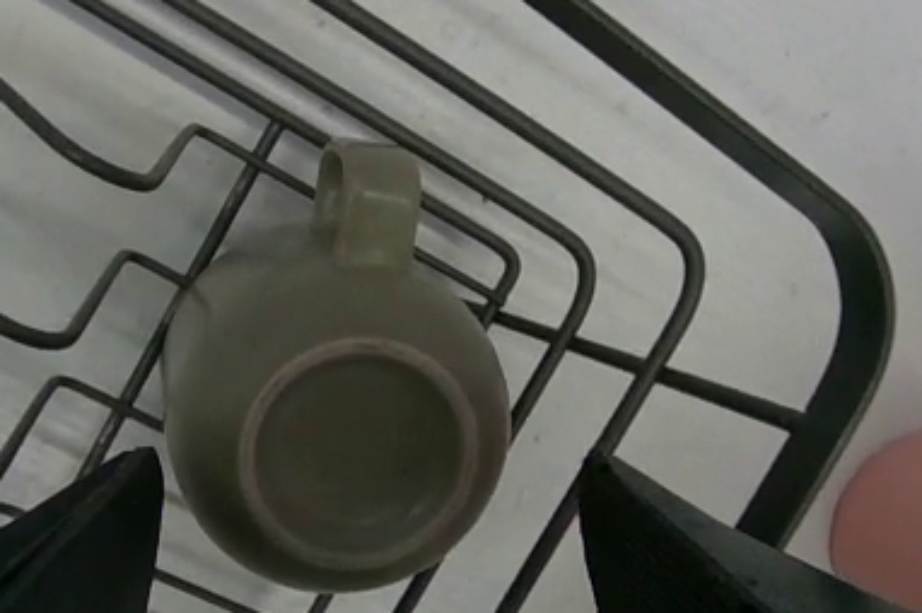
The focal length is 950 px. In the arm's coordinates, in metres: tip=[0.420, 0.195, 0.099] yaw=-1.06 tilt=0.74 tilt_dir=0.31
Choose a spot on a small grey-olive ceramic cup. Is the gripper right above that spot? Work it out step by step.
Small grey-olive ceramic cup: pixel (334, 384)
Spot straight below the gripper: (362, 430)
Gap right in the picture: about -0.005 m
Gap up in the picture: about 0.009 m
Picture right, in the arm's axes = (cos(yaw), sin(yaw)) = (cos(-1.06), sin(-1.06)) = (0.489, -0.872)
Picture up, in the arm's axes = (-sin(yaw), cos(yaw)) = (0.872, 0.489)
Move = gap right * picture right + gap up * picture up = -0.005 * (0.489, -0.872) + 0.009 * (0.872, 0.489) = (0.005, 0.009) m
New position = tip + move = (0.420, 0.195) + (0.005, 0.009) = (0.425, 0.204) m
Distance to move = sqrt(0.005^2 + 0.009^2) = 0.010 m
Lined up (within 0.02 m)? 0.010 < 0.02, so yes
